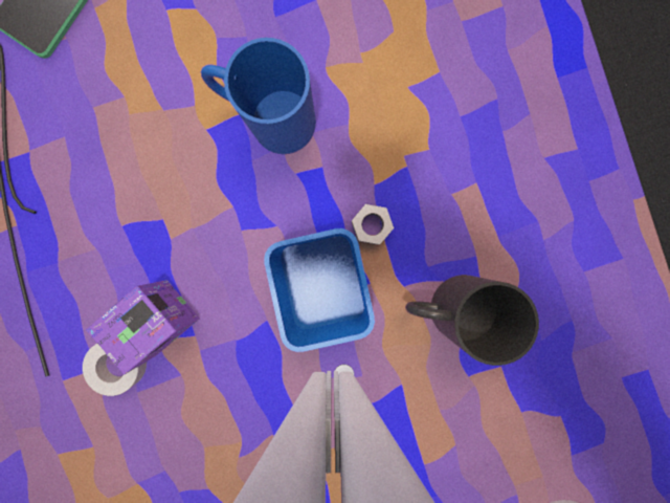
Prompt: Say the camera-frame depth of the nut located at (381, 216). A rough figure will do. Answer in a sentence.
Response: The nut located at (381, 216) appears at a camera distance of 15 inches.

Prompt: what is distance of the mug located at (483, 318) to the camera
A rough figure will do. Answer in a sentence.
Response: The camera is separated from the mug located at (483, 318) by 16 inches.

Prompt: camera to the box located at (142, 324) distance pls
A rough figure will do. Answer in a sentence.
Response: The z-distance from the camera to the box located at (142, 324) is 14 inches.

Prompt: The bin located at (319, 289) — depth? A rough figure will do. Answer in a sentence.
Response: Measured from the camera, the bin located at (319, 289) is 16 inches away.

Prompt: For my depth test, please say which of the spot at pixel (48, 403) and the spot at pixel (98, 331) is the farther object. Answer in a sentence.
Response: Of the two, the spot at pixel (48, 403) and the spot at pixel (98, 331), the farther is the spot at pixel (48, 403).

